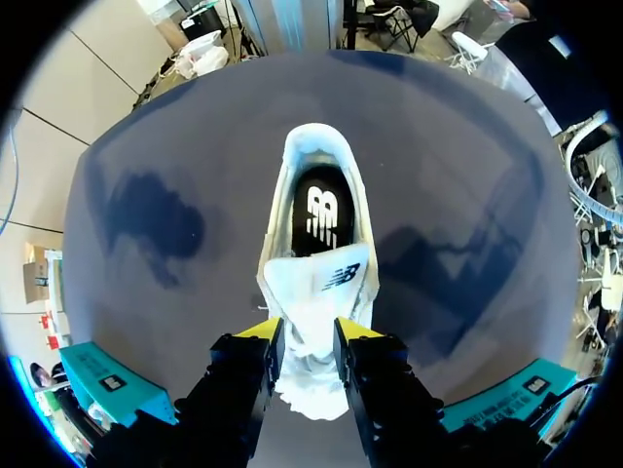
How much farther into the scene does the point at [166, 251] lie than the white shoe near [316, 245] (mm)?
roughly 61 mm

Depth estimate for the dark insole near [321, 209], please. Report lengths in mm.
roughly 194 mm

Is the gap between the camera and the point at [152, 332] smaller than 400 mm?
yes

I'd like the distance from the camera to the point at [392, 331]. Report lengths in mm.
roughly 214 mm

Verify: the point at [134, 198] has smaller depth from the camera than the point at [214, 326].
no

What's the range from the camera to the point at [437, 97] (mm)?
roughly 243 mm

